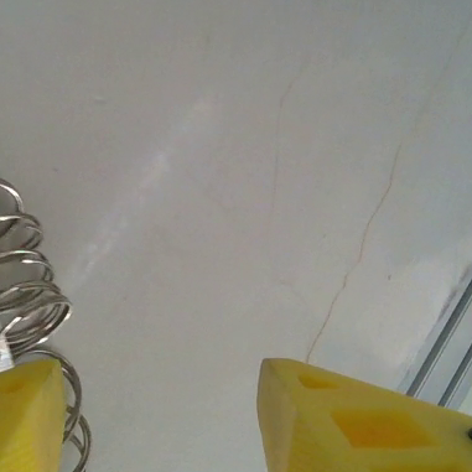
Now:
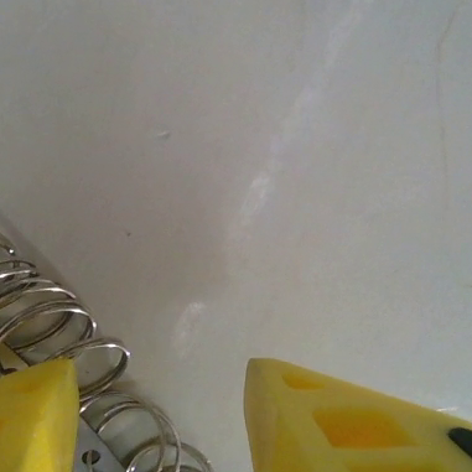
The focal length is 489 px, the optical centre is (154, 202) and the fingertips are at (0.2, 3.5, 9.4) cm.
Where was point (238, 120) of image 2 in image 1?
[154, 108]
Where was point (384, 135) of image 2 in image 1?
[243, 149]
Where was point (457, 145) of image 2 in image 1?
[284, 170]
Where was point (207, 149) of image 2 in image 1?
[129, 122]
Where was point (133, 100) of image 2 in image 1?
[86, 67]
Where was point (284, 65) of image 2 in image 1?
[190, 79]
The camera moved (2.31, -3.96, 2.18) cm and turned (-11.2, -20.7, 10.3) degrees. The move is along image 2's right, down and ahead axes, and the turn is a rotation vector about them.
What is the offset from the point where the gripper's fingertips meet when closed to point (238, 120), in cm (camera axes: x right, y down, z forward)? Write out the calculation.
Match in image 1: (154, 108)
Lens distortion: small
Corrected for the turn = (154, 108) rotated by (11.2, 20.7, -10.3) degrees = (315, -22)
Disparity in y = -22 - 120 = -142 px
Pixels from centre = -22 - 202 = -224 px
Depth = (focal length * move down - pixels from centre * move ahead) / disparity = (489 * (-3.96) - (-224) * 2.18) / (-142) = (-1936.44 - (-488.32)) / (-142) = -1448.12 / (-142) = 10.2 cm
Right of the camera = (x - centre x) * depth / focal length = (238 - 154) * 10.2 / 489 = 1.8 cm
Down from the camera = (y - centre y) * depth / focal length = (120 - 202) * 10.2 / 489 = -1.7 cm
From the fingertips = (right, down, depth) - fingertips = (1.8, -1.7, 10.2) - (0.2, 3.5, 9.4) = (1.6, -5.2, 0.8) cm
Between the fingers? no
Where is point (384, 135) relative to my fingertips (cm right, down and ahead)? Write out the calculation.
Match in image 1: (243, 149)
Lens distortion: small
Corrected for the turn = (243, 149) rotated by (11.2, 20.7, -10.3) degrees = (434, -4)
Disparity in y = -4 - 135 = -139 px
Pixels from centre = -4 - 202 = -206 px
Depth = (focal length * move down - pixels from centre * move ahead) / disparity = (489 * (-3.96) - (-206) * 2.18) / (-139) = (-1936.44 - (-449.08)) / (-139) = -1487.36 / (-139) = 10.7 cm
Right of the camera = (x - centre x) * depth / focal length = (384 - 154) * 10.7 / 489 = 5.0 cm
Down from the camera = (y - centre y) * depth / focal length = (135 - 202) * 10.7 / 489 = -1.5 cm
From the fingertips = (right, down, depth) - fingertips = (5.0, -1.5, 10.7) - (0.2, 3.5, 9.4) = (4.8, -5.0, 1.3) cm
Between the fingers? no
